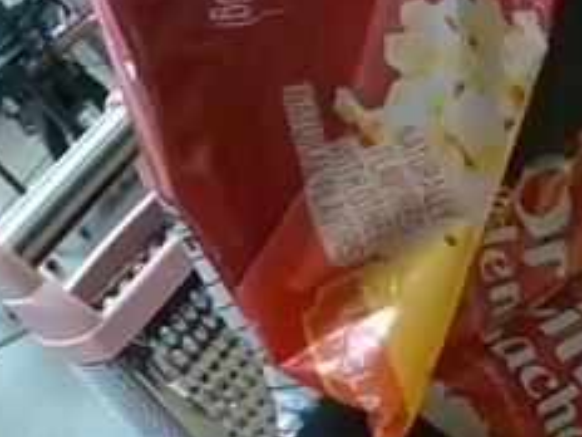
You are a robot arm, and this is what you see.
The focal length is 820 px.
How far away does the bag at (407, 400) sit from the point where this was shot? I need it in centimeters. Roughly 8.7 centimeters.
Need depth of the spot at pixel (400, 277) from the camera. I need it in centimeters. Close to 9.5 centimeters.
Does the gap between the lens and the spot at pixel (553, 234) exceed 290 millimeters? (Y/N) N
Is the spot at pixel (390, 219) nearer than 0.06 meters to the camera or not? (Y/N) N
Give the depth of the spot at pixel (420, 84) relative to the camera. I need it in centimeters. Depth: 10.1 centimeters.
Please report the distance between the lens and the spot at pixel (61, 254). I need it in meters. Around 0.367 meters.
